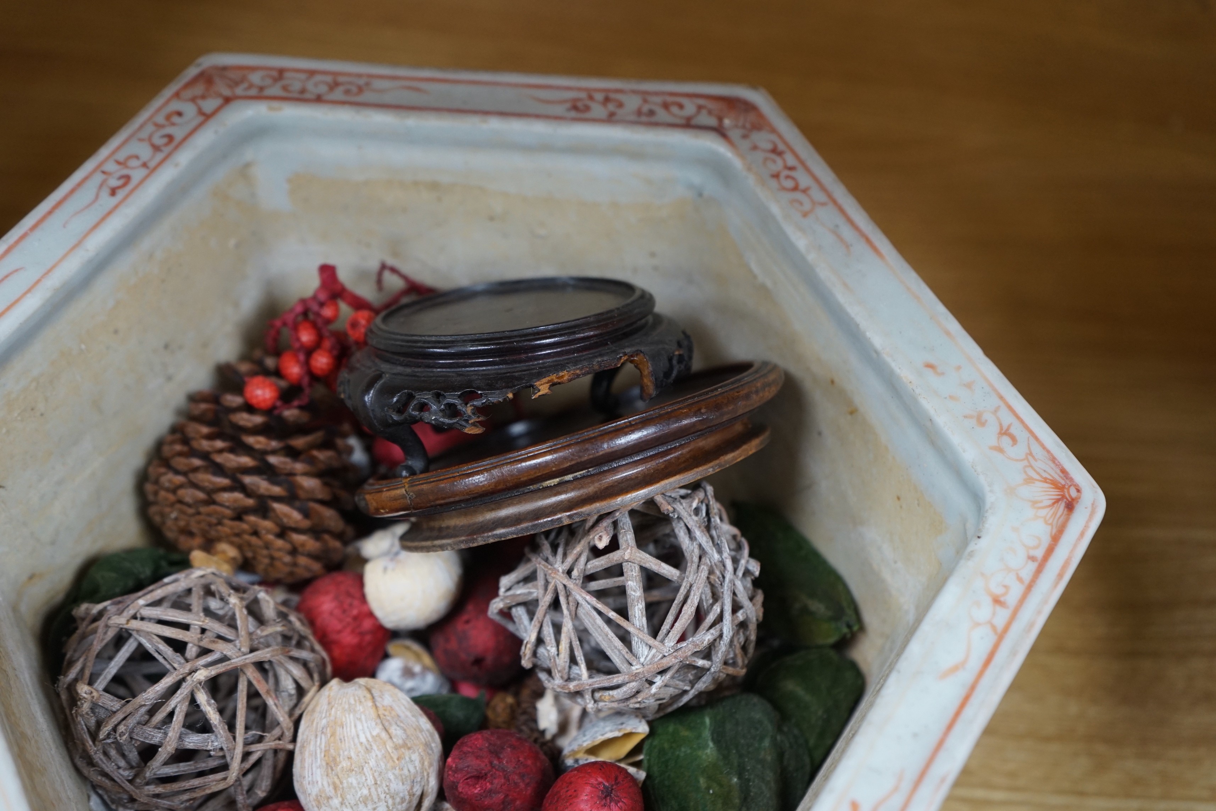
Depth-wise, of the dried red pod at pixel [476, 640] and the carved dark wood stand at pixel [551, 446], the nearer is the carved dark wood stand.
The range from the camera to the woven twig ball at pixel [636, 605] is twenty-nine centimetres.
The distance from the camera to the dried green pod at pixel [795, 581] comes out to thirty-four centimetres.
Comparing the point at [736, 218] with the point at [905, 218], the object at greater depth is the point at [905, 218].
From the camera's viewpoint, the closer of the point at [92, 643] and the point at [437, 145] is the point at [92, 643].
